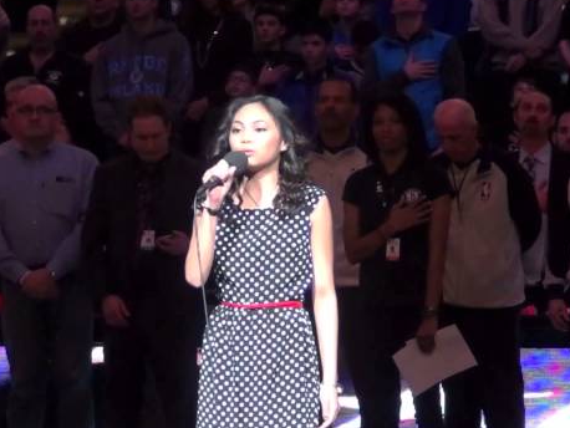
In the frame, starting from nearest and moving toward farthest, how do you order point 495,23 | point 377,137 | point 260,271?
point 260,271
point 377,137
point 495,23

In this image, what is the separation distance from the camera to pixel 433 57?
1674cm

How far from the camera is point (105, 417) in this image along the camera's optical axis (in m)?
15.1

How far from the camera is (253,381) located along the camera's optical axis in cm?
1141

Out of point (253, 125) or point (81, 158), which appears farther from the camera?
point (81, 158)

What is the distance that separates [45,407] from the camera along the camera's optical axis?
14715 mm

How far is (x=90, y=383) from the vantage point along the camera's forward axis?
1459cm

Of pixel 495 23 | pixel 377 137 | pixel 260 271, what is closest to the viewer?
pixel 260 271

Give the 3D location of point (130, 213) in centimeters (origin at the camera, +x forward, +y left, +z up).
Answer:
(1419, 62, 0)

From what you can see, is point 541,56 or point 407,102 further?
point 541,56

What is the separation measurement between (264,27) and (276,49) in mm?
157

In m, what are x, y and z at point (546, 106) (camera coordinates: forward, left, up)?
(16.04, -1.18, 0.48)

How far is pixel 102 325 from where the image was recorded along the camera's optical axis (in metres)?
16.0

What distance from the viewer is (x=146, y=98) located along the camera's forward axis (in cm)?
1435

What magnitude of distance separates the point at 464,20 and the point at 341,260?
420 cm

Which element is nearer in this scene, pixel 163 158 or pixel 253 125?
pixel 253 125

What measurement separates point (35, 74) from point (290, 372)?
6.48m

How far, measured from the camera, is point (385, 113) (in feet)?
45.1

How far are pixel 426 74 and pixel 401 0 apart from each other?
379 mm

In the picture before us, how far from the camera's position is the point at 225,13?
1839 centimetres

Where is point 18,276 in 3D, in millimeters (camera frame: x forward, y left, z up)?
(14372, 1077, -254)

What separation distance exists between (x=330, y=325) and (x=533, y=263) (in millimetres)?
4419

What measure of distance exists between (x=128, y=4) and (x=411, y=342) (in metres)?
4.23
